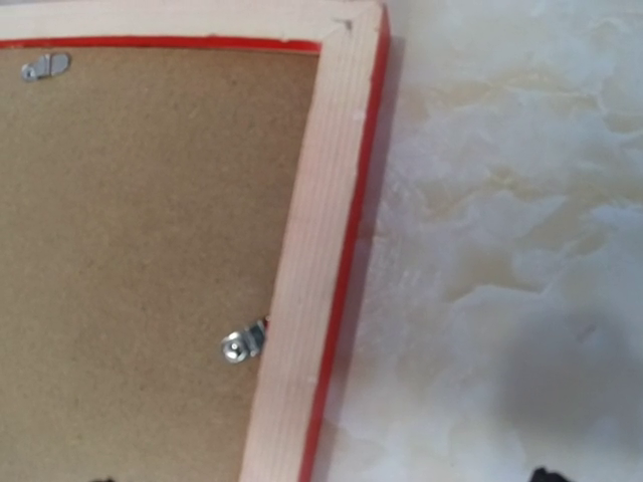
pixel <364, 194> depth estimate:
0.15m
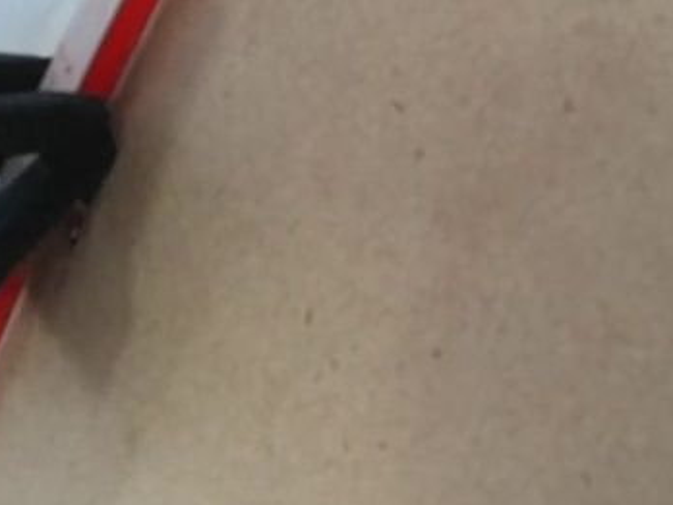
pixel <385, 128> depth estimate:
0.15m
